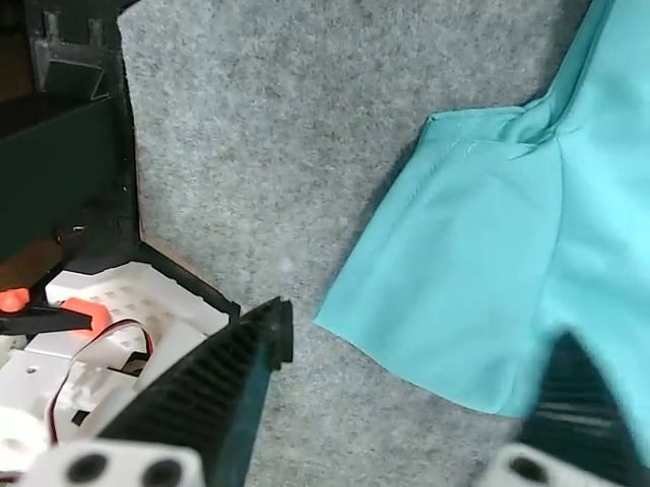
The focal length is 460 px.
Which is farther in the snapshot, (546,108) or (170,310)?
(170,310)

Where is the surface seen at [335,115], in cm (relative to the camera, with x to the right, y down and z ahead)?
(0.6, -4.8, 18.1)

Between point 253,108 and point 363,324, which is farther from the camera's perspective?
point 363,324

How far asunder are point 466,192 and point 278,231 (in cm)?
8.3

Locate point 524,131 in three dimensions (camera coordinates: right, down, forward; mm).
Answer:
(78, -40, 177)

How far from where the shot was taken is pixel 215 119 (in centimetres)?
18.5

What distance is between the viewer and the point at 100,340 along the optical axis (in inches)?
8.31

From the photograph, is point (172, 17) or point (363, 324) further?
point (363, 324)

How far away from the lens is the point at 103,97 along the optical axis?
6.80 inches

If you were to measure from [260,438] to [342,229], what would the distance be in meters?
0.159

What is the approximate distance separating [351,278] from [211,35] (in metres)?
0.119

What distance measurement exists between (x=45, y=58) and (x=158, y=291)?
104 mm

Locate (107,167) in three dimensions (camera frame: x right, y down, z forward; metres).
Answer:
(-0.084, -0.027, 0.183)

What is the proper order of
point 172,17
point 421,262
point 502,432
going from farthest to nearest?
point 502,432 → point 421,262 → point 172,17

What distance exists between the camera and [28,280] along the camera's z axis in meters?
0.206

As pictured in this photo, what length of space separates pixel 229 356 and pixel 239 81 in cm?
11.4

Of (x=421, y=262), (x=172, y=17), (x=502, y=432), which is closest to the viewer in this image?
(x=172, y=17)

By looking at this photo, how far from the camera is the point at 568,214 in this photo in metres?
0.194

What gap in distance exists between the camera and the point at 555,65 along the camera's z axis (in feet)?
0.553

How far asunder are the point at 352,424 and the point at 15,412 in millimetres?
173

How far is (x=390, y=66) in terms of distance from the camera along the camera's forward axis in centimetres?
17.1

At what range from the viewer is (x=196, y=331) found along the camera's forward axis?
22.2 centimetres

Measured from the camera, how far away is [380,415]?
270 millimetres
